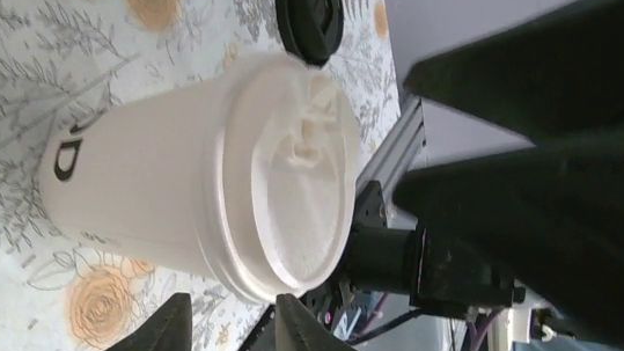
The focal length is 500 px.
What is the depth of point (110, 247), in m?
0.209
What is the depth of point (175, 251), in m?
0.170
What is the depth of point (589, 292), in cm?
14.0
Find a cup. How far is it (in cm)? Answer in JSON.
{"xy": [200, 181], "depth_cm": 14.8}
